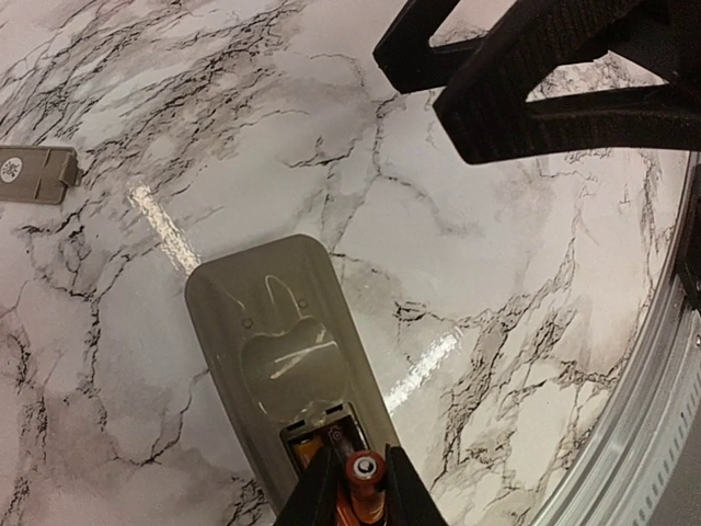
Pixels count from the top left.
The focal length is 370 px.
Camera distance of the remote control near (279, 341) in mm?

106 mm.

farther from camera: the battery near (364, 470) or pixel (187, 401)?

Pixel (187, 401).

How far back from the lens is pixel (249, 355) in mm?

102 mm.

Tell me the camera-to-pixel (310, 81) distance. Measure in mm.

150 mm.

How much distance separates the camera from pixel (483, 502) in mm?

138 mm.

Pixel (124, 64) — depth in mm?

125 mm.

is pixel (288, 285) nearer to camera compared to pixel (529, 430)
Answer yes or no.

Yes.

